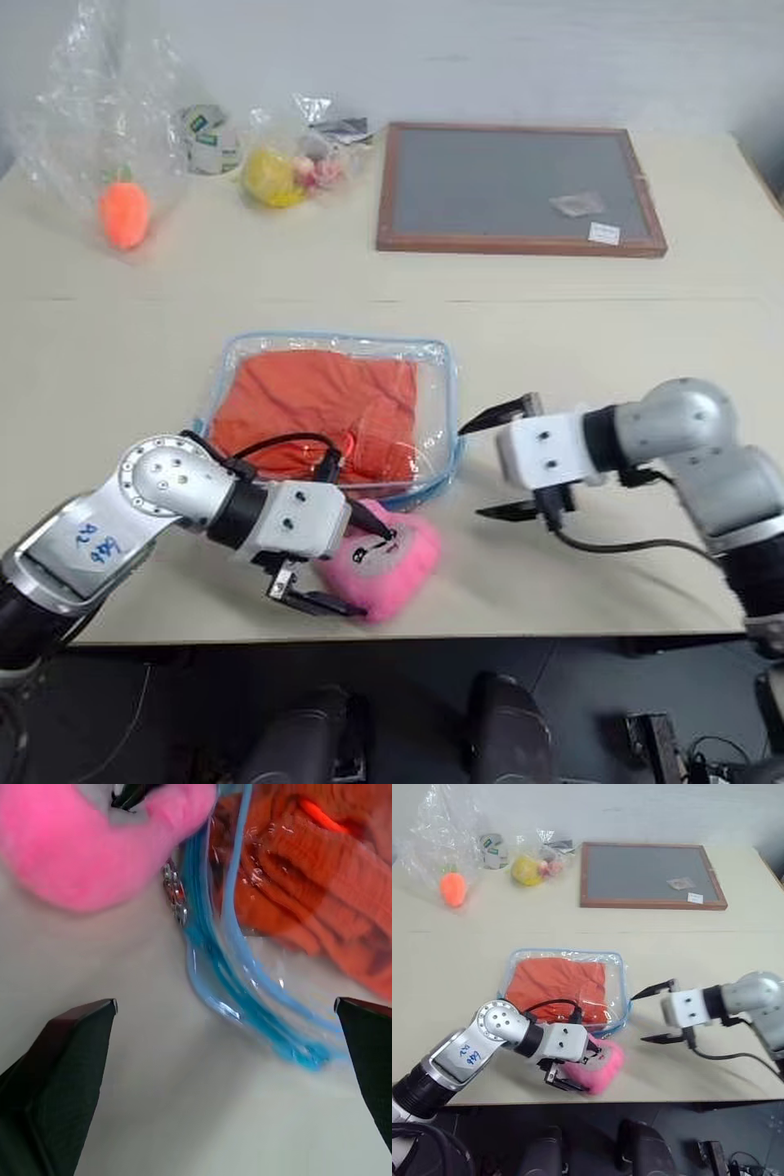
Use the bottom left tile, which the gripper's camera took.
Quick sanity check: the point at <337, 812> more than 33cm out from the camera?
Nope.

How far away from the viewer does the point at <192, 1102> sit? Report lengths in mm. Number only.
127

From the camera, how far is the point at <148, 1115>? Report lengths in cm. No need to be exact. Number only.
11

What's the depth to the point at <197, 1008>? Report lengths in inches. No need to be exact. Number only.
6

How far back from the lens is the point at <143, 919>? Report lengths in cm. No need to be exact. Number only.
14

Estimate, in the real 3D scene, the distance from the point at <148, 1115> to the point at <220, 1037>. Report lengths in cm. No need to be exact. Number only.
4

